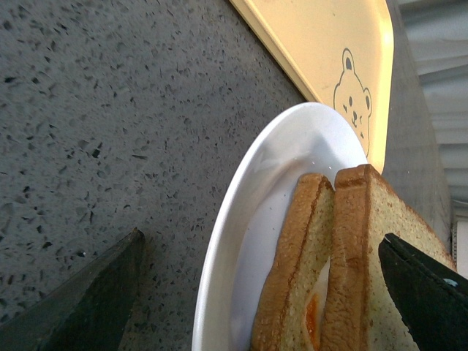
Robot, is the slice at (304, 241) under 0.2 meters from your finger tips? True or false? true
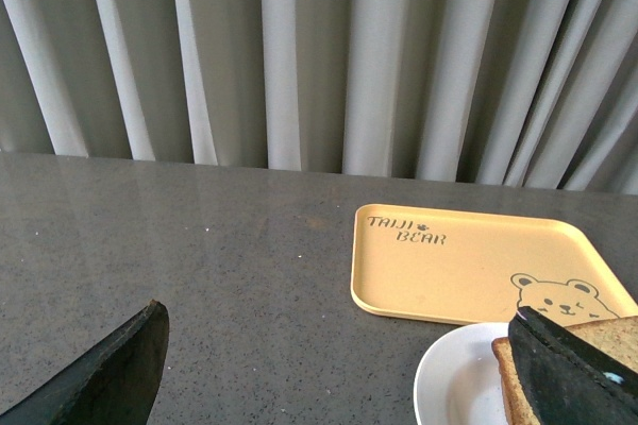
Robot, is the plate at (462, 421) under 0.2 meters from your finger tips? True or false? false
